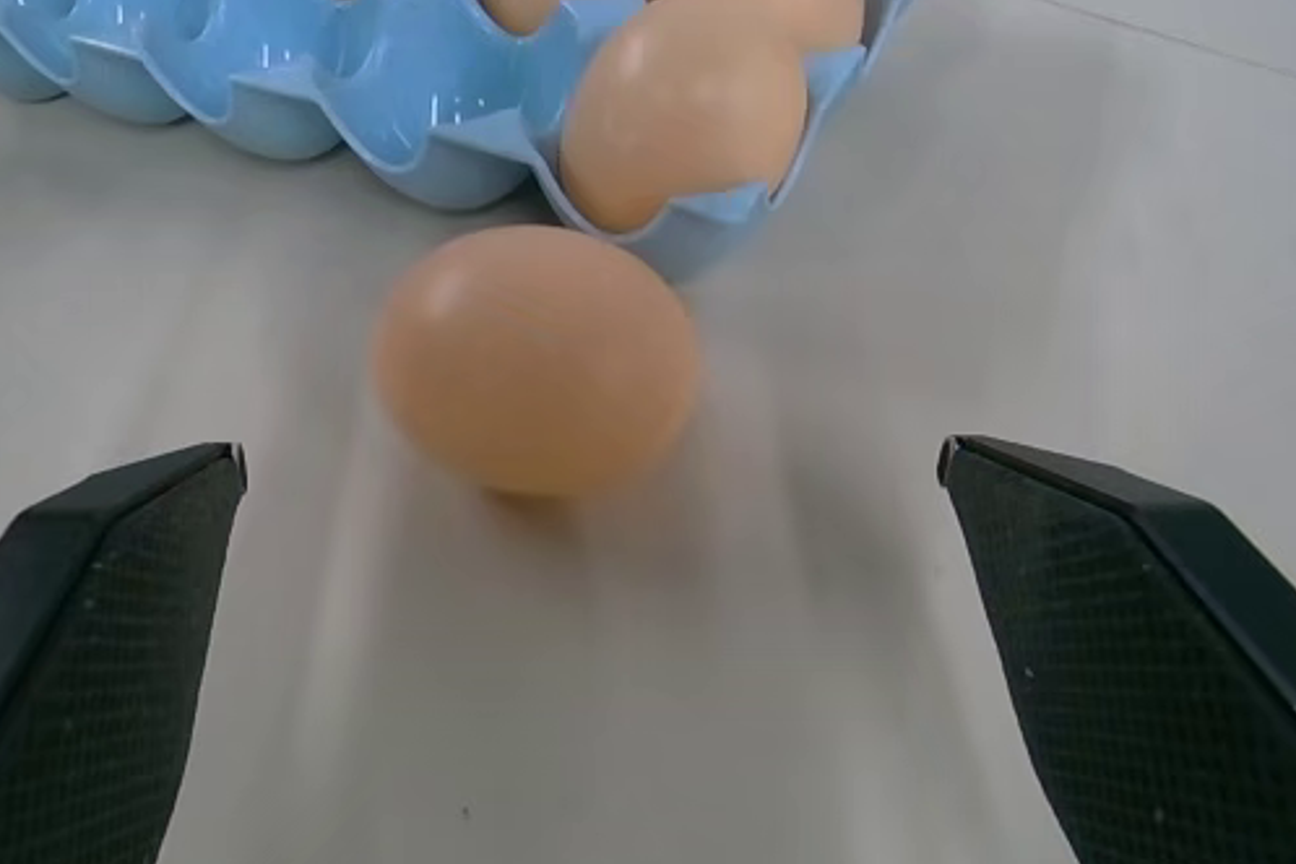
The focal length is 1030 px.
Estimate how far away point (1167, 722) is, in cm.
6.8
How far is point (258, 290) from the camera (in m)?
0.21
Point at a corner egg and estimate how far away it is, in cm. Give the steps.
Location: (532, 357)
Edges: (393, 289), (679, 432)
Size in pixels = √((679 - 393)² + (432 - 289)²) = 320 px
True size ≈ 4.8 cm
Distance from the camera = focal length × true size / size in pixels = 1030 × 4.8 / 320 = 15.4 cm
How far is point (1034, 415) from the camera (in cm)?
16.7
